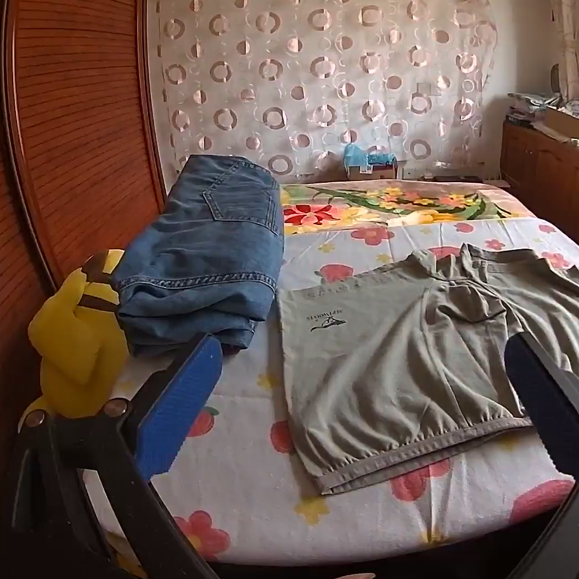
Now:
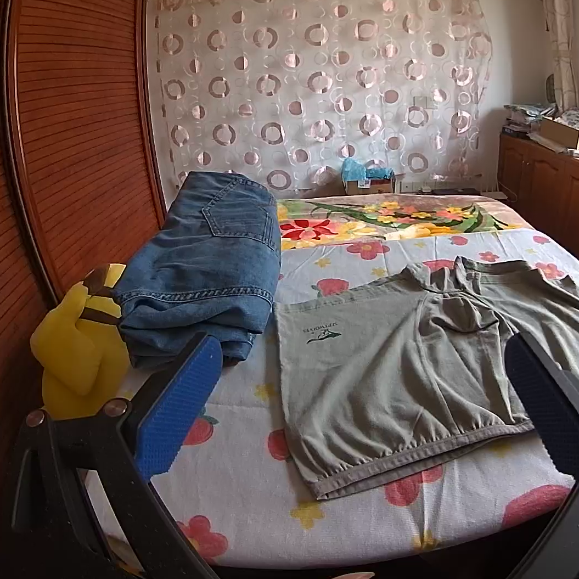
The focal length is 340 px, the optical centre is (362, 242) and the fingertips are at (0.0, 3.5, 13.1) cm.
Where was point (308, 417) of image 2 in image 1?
[312, 409]
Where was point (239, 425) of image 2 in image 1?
[241, 416]
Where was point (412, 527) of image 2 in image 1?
[419, 523]
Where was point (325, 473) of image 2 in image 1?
[330, 467]
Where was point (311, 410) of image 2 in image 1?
[315, 401]
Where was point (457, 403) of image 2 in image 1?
[465, 395]
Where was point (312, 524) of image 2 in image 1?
[317, 520]
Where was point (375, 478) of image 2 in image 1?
[382, 472]
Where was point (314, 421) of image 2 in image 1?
[318, 413]
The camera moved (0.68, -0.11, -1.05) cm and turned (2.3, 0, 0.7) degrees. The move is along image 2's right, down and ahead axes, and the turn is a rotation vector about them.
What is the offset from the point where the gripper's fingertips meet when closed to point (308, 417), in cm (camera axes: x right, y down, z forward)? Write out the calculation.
Same point in image 1: (312, 409)
Lens distortion: too large to triangulate
Depth: about 26.8 cm
Right of the camera: about -4.7 cm
Down from the camera: about 15.5 cm
From the fingertips = (right, down, depth) - fingertips = (-4.7, 15.5, 26.8) - (0.0, 3.5, 13.1) = (-4.7, 12.0, 13.7) cm
If I closed now, would that point be between the fingertips? no
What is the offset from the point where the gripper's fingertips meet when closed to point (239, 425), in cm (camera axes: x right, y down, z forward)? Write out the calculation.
Same point in image 1: (241, 416)
Lens distortion: too large to triangulate
Depth: about 26.4 cm
Right of the camera: about -11.2 cm
Down from the camera: about 16.7 cm
From the fingertips = (right, down, depth) - fingertips = (-11.2, 16.7, 26.4) - (0.0, 3.5, 13.1) = (-11.2, 13.2, 13.3) cm
If I closed now, would that point be between the fingertips? no
